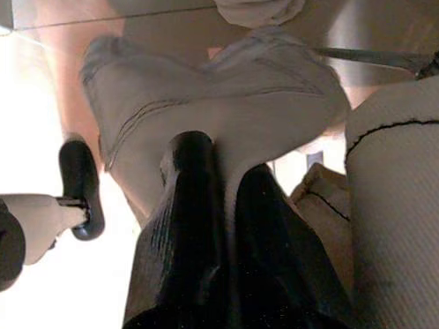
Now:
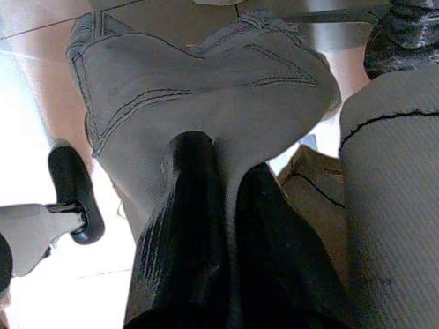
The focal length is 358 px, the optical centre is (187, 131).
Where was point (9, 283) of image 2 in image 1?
[21, 270]
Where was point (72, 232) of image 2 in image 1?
[74, 227]
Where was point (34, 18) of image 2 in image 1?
[66, 14]
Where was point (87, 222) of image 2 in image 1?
[90, 219]
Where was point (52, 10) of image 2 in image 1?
[86, 8]
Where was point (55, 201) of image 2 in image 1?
[62, 195]
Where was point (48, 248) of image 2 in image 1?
[54, 240]
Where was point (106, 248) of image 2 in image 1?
[105, 245]
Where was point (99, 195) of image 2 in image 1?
[104, 194]
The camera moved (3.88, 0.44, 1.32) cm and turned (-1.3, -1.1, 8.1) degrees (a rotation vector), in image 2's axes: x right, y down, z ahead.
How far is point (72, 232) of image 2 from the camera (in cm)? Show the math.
In image 1: (74, 227)
Lens distortion: small
Corrected for the turn = (74, 227) rotated by (1.3, 1.1, -8.1) degrees = (96, 232)
Disparity in x = 96 − 72 = 24 px
Pixels from centre = 96 − 187 = -91 px
Depth = (focal length × move right − pixels from centre × move ahead) / disparity = (358 × 3.88 − (-91) × 1.32) / 24 = (1389.04 − (-120.12)) / 24 = 1509.16 / 24 = 62.9 cm
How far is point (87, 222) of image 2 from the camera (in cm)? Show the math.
In image 1: (90, 219)
Lens distortion: small
Corrected for the turn = (90, 219) rotated by (1.3, 1.1, -8.1) degrees = (110, 222)
Disparity in x = 110 − 87 = 23 px
Pixels from centre = 110 − 187 = -77 px
Depth = (focal length × move right − pixels from centre × move ahead) / disparity = (358 × 3.88 − (-77) × 1.32) / 23 = (1389.04 − (-101.64)) / 23 = 1490.68 / 23 = 64.8 cm
